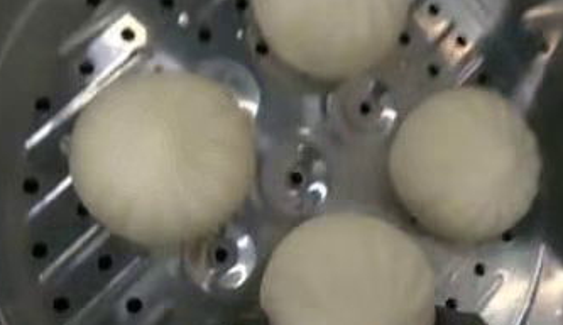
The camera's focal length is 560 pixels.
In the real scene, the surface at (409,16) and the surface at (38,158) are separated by 19.4 cm, point to point.
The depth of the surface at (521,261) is 27.1 cm.
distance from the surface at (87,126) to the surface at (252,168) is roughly 6.8 cm
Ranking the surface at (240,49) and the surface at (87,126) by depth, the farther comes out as the surface at (240,49).
